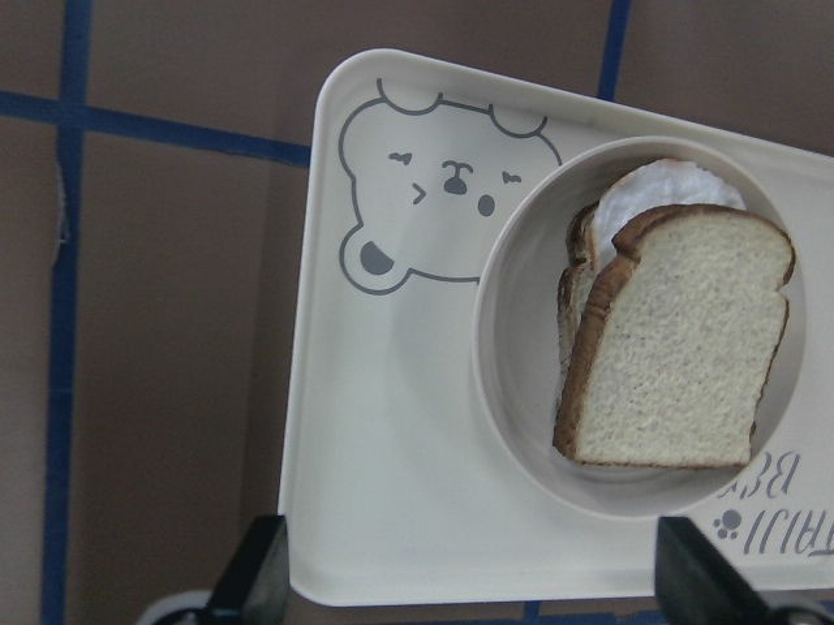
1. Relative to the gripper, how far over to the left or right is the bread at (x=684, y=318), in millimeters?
113 millimeters to the right
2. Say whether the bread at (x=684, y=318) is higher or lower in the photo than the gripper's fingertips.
higher
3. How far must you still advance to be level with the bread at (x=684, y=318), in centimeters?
13.5 centimeters
